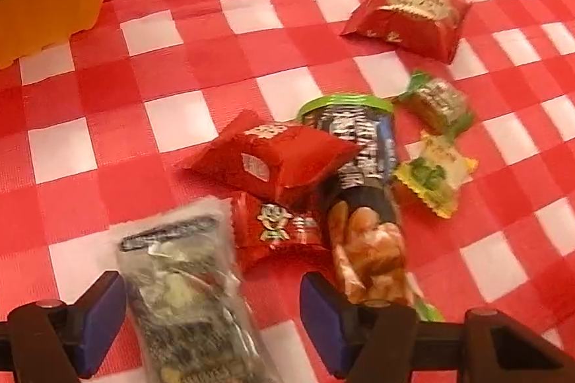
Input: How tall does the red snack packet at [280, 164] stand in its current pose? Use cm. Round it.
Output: 4
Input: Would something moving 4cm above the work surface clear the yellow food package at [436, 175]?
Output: yes
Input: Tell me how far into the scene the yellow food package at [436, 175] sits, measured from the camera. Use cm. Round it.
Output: 20
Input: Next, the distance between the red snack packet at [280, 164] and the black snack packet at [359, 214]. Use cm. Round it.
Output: 4
